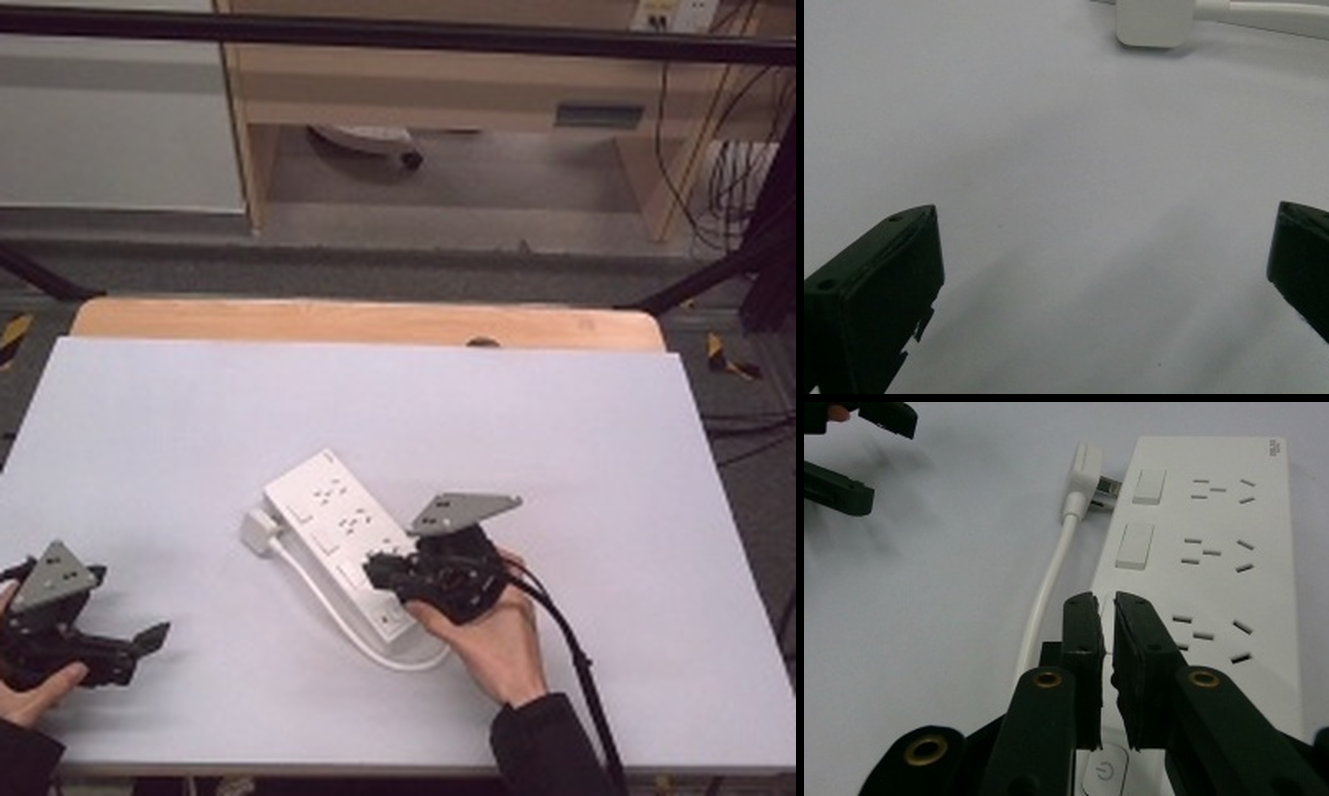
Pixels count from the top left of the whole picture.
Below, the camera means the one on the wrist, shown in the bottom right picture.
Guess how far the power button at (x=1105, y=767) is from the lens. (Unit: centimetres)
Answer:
Close to 11.9 centimetres.
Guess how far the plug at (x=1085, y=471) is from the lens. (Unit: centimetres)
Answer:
Close to 20.0 centimetres.
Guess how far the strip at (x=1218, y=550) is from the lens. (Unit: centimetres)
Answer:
Close to 16.3 centimetres.
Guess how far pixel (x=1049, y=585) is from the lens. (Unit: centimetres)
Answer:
Close to 16.9 centimetres.
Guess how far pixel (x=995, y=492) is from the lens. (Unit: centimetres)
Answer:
Close to 25.8 centimetres.
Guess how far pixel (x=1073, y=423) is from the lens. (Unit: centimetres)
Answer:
Close to 29.2 centimetres.
